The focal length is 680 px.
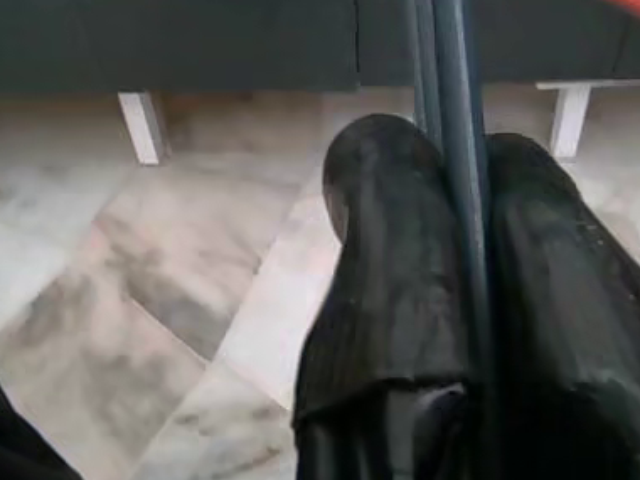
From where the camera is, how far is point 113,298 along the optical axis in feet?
3.395

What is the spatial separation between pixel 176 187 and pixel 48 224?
21.6 cm

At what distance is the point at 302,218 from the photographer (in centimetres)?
112.0

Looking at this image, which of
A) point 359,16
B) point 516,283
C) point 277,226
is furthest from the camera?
point 277,226

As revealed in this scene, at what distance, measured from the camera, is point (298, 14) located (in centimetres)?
88.3

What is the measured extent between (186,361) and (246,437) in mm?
146

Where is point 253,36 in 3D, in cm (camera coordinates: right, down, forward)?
(-9.1, -28.0, 91.4)

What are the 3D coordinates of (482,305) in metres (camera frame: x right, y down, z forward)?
(0.017, 0.007, 0.069)

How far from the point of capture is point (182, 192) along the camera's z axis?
46.53 inches

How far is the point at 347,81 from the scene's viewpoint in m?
0.960

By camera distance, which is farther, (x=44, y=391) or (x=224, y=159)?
(x=224, y=159)

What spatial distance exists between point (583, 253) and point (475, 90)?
0.028m

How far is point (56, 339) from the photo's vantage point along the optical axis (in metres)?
0.998

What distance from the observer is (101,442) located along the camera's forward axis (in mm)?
885

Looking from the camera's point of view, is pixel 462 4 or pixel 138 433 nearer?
pixel 462 4

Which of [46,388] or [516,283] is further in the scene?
[46,388]

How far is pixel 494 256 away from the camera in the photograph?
7.2 centimetres

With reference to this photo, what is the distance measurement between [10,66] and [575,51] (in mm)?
802

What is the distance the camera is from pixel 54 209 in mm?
1182

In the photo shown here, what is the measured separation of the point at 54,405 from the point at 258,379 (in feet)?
0.877

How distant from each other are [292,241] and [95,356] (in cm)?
33.0

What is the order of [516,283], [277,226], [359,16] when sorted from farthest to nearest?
[277,226], [359,16], [516,283]

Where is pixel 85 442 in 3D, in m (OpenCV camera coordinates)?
(-0.293, 0.251, 0.888)
